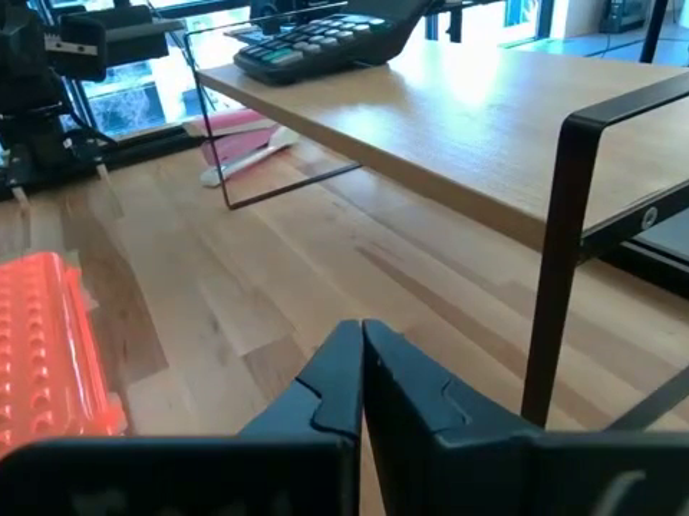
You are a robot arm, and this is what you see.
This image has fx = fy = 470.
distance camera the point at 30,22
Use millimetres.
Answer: ~418 mm
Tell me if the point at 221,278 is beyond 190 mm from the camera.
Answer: Yes
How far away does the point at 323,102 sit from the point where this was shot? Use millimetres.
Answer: ~283 mm
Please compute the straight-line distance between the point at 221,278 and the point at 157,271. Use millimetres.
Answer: ~66 mm
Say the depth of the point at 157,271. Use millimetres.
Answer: ~414 mm
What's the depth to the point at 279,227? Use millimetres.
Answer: ~468 mm
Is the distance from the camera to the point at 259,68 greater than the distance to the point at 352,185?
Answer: No
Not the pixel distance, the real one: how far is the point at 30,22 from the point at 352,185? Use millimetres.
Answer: ~353 mm
